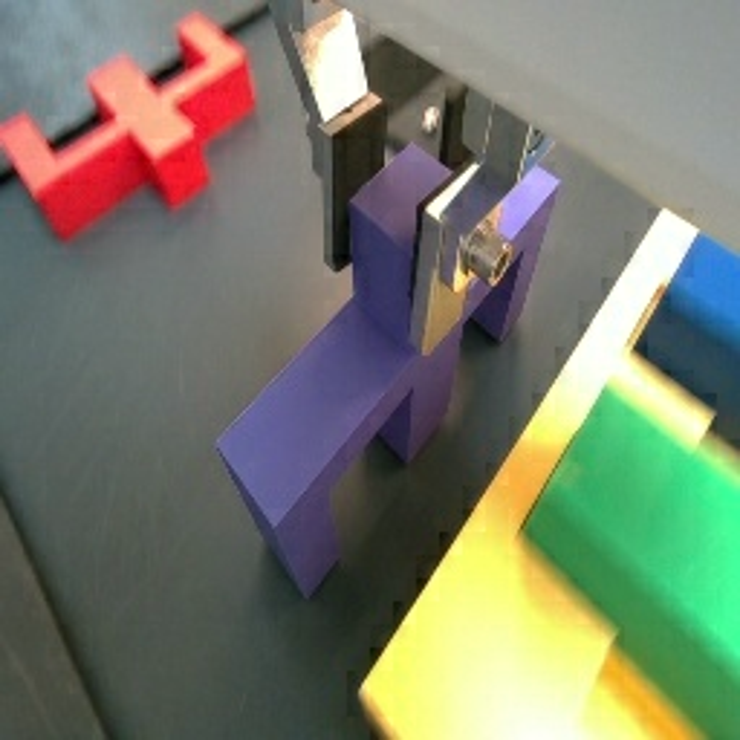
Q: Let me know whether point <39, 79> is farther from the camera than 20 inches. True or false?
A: false
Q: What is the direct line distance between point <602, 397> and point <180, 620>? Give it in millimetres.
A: 173
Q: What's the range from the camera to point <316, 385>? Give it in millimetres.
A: 148
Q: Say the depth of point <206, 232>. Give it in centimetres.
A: 28.8
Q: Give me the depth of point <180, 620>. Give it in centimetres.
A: 18.8
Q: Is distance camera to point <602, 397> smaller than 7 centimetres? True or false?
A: false
